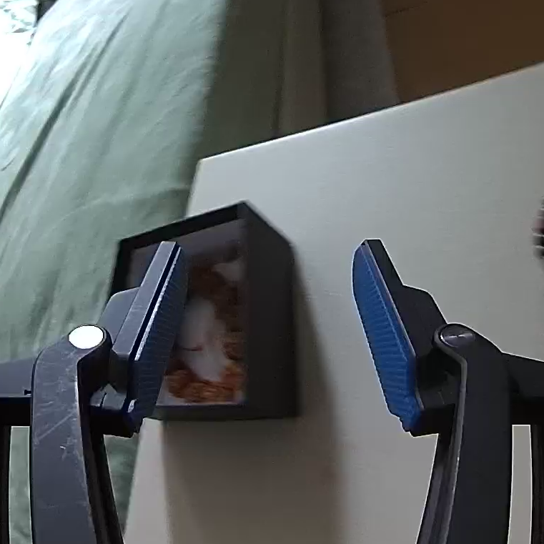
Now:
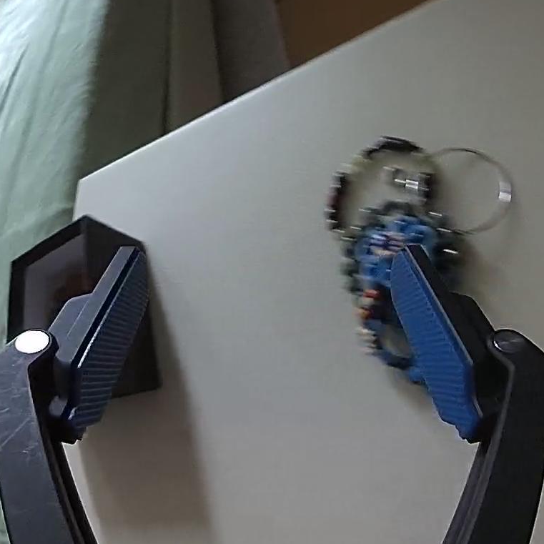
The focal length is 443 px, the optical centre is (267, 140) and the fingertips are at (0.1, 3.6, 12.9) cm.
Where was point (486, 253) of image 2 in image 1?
out of view
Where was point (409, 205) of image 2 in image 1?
out of view
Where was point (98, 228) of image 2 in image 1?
[253, 218]
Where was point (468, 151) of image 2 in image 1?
out of view
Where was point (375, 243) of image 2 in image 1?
out of view
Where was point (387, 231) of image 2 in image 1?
out of view
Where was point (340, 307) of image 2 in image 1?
out of view
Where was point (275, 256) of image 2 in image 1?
[471, 278]
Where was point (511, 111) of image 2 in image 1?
out of view
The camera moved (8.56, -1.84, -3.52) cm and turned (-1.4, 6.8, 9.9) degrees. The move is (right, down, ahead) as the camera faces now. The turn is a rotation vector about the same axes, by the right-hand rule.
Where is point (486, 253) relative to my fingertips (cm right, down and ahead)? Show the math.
Match in image 1: out of view, so can't triangulate
Depth by eye ≈ 18.5 cm
Right of the camera ≈ 10.3 cm
Down from the camera ≈ 5.3 cm
Offset = (right, down, depth) - fingertips = (10.3, 5.3, 18.5) - (0.1, 3.6, 12.9) = (10.2, 1.7, 5.6) cm
Would the fingertips close on that exact spot? no
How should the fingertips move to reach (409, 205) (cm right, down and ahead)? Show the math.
Match in image 1: out of view, so can't triangulate
Depth by eye ≈ 20.7 cm
Right of the camera ≈ 6.9 cm
Down from the camera ≈ 3.2 cm
Offset = (right, down, depth) - fingertips = (6.9, 3.2, 20.7) - (0.1, 3.6, 12.9) = (6.8, -0.4, 7.8) cm
Would the fingertips close on that exact spot? no
